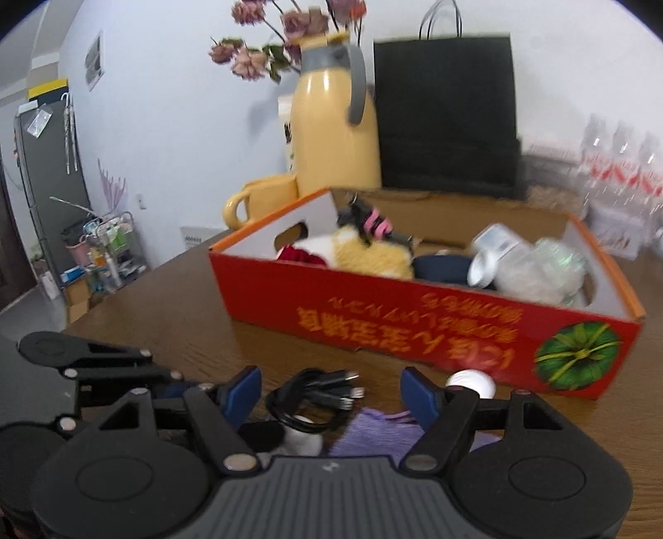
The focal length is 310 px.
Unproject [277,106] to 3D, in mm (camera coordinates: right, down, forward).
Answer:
(-146, -512, 697)

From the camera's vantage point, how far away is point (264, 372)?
8.68 inches

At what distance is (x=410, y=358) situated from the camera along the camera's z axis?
0.207 metres

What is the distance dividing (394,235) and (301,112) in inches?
11.30

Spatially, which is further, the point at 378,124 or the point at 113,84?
the point at 113,84

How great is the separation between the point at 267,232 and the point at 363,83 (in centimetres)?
24.6

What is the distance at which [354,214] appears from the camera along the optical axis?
0.269 m

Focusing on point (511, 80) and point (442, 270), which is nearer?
point (442, 270)

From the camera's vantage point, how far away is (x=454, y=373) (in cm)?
19.5

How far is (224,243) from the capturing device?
26.0 cm

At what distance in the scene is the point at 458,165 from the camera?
1.488ft

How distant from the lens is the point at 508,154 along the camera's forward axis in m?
0.392

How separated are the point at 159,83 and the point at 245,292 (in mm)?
1221

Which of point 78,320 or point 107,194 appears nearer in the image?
point 78,320

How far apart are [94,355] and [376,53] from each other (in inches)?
23.46

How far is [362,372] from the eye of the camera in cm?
21.1

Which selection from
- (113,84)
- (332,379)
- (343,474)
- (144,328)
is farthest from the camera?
(113,84)

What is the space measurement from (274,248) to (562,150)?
16.65 inches

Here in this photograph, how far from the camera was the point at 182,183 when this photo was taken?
107.2 cm

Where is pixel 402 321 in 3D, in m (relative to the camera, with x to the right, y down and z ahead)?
(0.044, 0.014, 0.191)

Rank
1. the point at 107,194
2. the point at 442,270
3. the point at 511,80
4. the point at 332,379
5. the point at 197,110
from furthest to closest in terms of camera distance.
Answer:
the point at 107,194, the point at 197,110, the point at 511,80, the point at 442,270, the point at 332,379

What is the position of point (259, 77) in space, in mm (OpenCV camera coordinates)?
(-139, -423, 465)

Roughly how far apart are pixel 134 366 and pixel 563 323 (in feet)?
0.827
